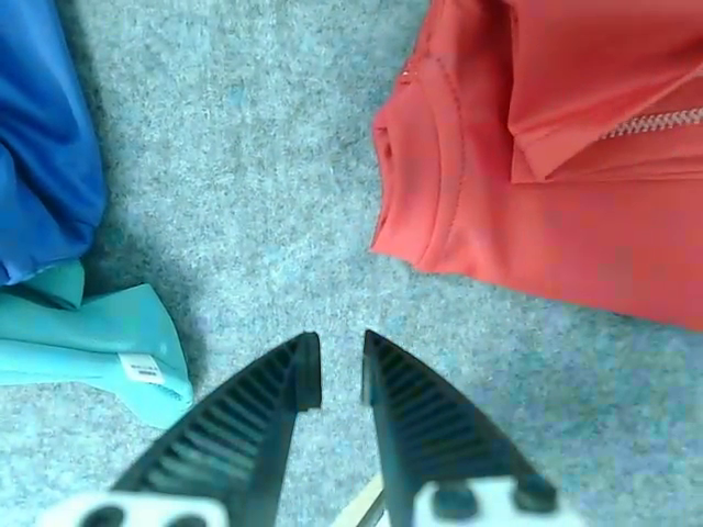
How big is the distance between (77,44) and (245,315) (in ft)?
0.387

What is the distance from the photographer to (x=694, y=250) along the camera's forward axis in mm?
183

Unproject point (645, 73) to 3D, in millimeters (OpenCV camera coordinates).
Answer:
(95, -62, 159)

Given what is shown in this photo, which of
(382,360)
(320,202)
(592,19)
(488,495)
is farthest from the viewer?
(320,202)

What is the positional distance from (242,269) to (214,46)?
0.084m

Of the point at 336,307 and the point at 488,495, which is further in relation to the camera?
the point at 336,307

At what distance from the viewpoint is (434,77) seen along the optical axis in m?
0.156

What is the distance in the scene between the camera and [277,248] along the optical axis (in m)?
0.200

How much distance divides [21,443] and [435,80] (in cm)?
24.1

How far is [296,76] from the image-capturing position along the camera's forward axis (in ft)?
0.589

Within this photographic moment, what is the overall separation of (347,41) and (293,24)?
2.0cm

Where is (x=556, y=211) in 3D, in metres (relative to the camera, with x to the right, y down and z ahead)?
(0.075, -0.020, 0.181)

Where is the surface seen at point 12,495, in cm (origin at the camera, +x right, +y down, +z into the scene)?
(-16.4, 11.2, 24.0)

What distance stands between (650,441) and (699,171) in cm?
12.7

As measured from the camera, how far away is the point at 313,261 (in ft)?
0.663

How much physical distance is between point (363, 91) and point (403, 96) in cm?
2.5

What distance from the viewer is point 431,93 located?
15.7cm

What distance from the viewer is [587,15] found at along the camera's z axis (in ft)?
0.500

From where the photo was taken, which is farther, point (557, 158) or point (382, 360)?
point (557, 158)

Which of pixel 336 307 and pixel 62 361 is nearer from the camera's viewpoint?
pixel 62 361

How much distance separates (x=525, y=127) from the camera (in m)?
0.170

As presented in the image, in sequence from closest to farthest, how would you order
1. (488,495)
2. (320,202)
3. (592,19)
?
(488,495) → (592,19) → (320,202)

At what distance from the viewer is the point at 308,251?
0.201m
